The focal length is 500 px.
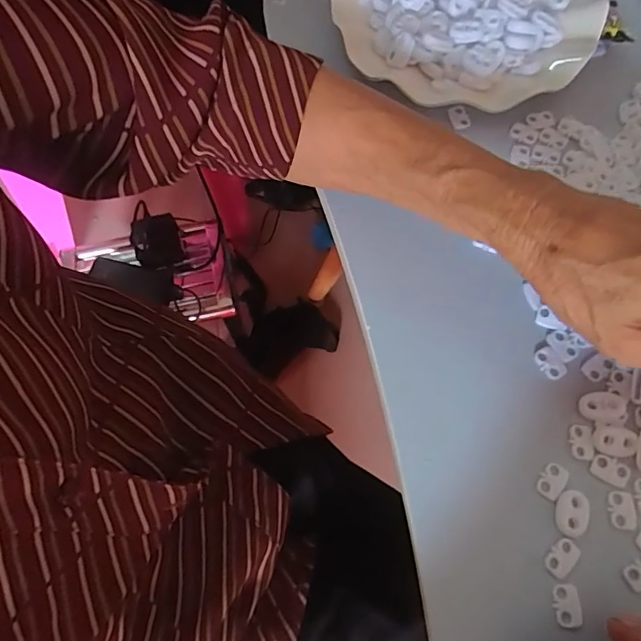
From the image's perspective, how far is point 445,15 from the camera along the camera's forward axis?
0.338 m

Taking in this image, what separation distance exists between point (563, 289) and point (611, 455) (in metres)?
0.101

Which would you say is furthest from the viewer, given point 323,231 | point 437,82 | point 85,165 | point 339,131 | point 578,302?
point 323,231

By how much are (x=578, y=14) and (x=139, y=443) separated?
1.346 feet

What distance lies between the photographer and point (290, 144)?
10.71 inches

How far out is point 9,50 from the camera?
0.197 m

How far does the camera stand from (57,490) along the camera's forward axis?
0.238m

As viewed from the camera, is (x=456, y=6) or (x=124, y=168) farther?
(x=456, y=6)

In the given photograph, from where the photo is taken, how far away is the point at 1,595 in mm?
214

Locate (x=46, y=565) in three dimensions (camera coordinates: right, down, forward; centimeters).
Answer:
(-13.0, 11.6, 23.6)

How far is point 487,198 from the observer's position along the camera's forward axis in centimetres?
23.3

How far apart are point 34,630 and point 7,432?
0.102 m

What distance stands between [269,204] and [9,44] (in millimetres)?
1013

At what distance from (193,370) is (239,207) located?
30.25 inches

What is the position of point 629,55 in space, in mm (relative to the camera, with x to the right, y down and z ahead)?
(223, -191, 359)

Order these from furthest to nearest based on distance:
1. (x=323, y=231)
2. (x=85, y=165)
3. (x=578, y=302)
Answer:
1. (x=323, y=231)
2. (x=85, y=165)
3. (x=578, y=302)

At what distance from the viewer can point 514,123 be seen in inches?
13.09

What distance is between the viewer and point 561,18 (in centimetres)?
33.7

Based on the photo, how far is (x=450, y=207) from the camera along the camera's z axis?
0.802 feet

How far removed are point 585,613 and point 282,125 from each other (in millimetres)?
284

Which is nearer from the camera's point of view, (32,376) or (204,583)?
(32,376)

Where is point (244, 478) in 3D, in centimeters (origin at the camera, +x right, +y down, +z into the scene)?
(-5.7, 11.8, 37.0)
